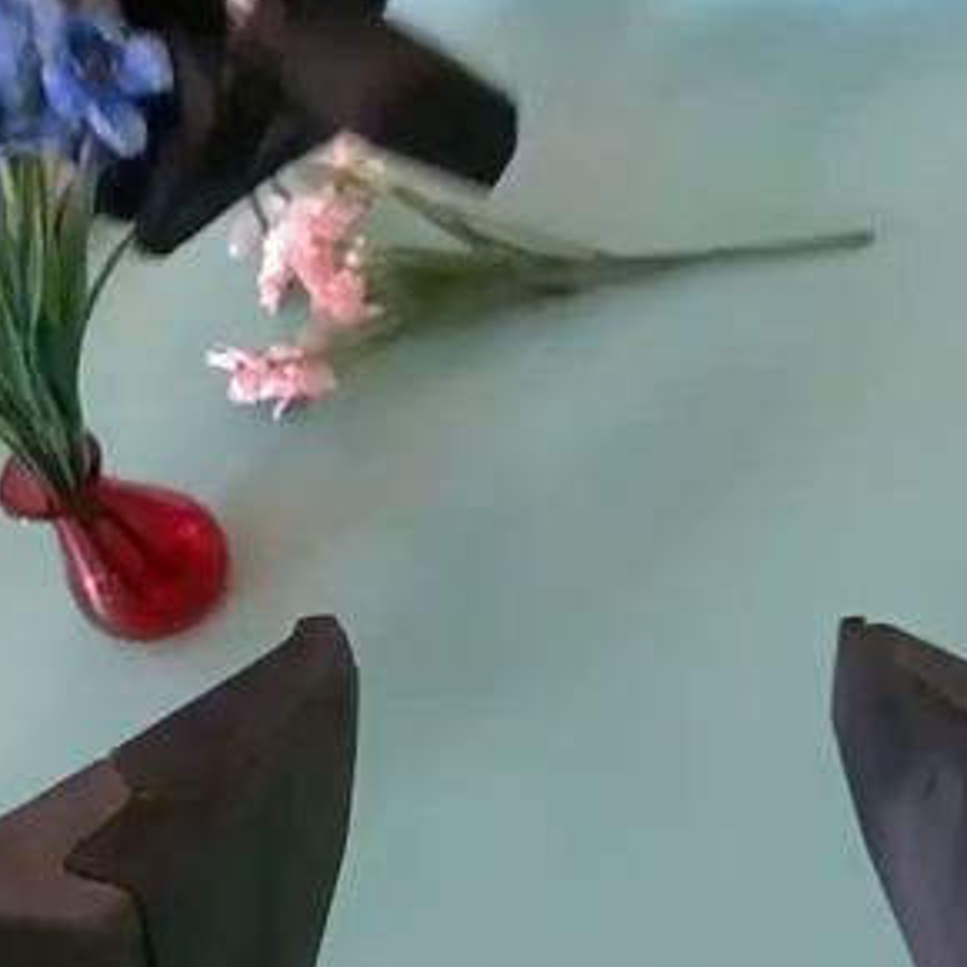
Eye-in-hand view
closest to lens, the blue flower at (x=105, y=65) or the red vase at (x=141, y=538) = the blue flower
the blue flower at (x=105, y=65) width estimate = 2.6 cm
